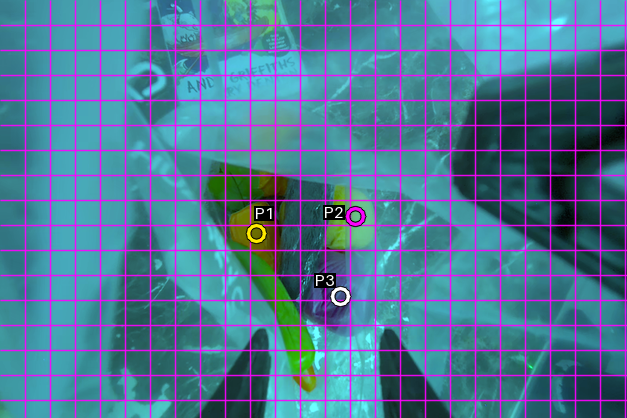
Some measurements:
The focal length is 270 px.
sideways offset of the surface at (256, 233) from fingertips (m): 0.05 to the left
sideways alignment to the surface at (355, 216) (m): 0.03 to the right
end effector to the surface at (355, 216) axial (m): 0.15
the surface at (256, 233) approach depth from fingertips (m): 0.12
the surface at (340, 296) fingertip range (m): 0.13
